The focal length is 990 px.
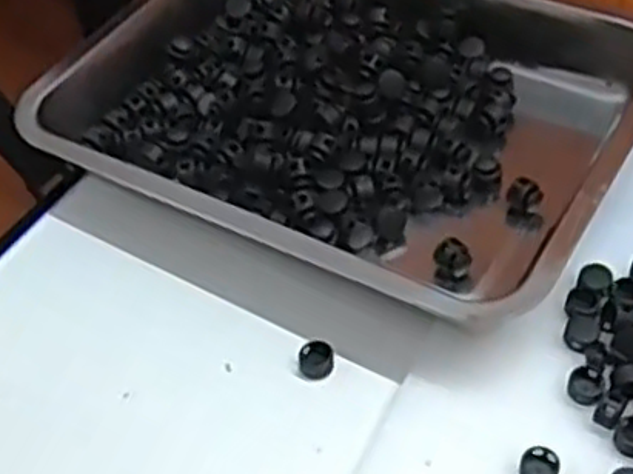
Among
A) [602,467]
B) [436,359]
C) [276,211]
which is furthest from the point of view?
[276,211]

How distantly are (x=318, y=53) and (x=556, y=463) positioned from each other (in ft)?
0.97

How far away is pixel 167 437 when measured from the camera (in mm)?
476

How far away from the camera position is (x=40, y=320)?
52.0 centimetres

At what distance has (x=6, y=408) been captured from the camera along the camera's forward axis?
49.1cm

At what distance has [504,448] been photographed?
0.44 metres

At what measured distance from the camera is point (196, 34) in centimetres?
62.8

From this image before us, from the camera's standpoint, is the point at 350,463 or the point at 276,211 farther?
the point at 276,211

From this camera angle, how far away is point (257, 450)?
466 millimetres

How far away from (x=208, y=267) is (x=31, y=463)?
132 mm

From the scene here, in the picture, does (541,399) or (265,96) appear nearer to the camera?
(541,399)

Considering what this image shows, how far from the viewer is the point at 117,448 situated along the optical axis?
1.550ft

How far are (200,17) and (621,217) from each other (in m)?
0.29

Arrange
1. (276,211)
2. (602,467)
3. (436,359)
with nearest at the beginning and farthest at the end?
(602,467)
(436,359)
(276,211)

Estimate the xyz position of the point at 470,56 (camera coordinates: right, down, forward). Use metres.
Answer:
(0.094, -0.110, 0.599)

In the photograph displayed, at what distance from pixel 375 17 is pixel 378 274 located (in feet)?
0.69

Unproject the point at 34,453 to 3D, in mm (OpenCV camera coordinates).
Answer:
(-132, 102, 474)

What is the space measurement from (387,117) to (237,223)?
114mm

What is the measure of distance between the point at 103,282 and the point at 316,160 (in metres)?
0.13

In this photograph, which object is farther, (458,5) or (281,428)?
(458,5)

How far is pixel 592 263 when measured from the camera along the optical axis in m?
0.50

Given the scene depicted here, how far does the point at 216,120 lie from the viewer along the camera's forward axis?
22.92 inches

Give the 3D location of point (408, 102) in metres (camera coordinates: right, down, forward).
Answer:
(0.055, -0.079, 0.581)
